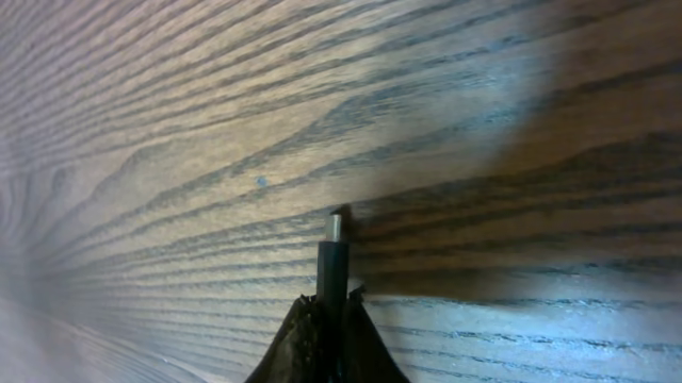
Report the depth value at point x=208, y=125.
The camera sees point x=208, y=125 at a depth of 11.3 centimetres.
Does point x=562, y=165 or point x=265, y=96 sit farther from the camera?
Comparing how far point x=562, y=165 and point x=265, y=96 are from the camera, the farther is point x=265, y=96.
For point x=113, y=345 and point x=443, y=266, whose distance to the camera is larger?
Checking point x=113, y=345 against point x=443, y=266, the farther from the camera turns out to be point x=113, y=345.
Estimate the distance from the camera to point x=160, y=46.
In camera coordinates, point x=160, y=46 has a depth of 11.2 centimetres.
distance camera point x=30, y=275
The distance from the camera to point x=30, y=275 is 29.0 centimetres.
what is distance between point x=160, y=46 and point x=265, y=96
Between point x=160, y=46 and point x=265, y=96, the distance is 4.5 centimetres.
